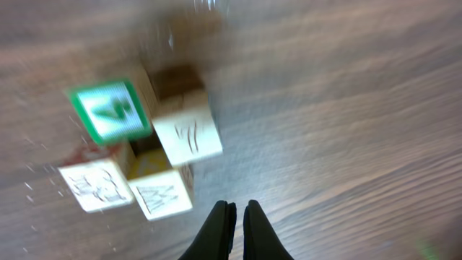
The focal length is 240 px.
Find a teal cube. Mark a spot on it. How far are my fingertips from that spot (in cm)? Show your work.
Where the fingertips would meet: pixel (229, 213), depth ≈ 9.5 cm
Teal cube: pixel (106, 103), depth ≈ 11.1 cm
Forward = object depth − fingertip depth = 11.1 − 9.5 = 1.6 cm
Right of the fingertips ≈ -5.9 cm
Down from the fingertips ≈ -4.7 cm
Straight-line distance = √(forward² + right² + down²) = √(1.6² + (-5.9)² + (-4.7)²) = 7.7 cm
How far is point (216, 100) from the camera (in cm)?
15.0
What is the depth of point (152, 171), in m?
0.137
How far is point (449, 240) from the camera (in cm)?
24.6
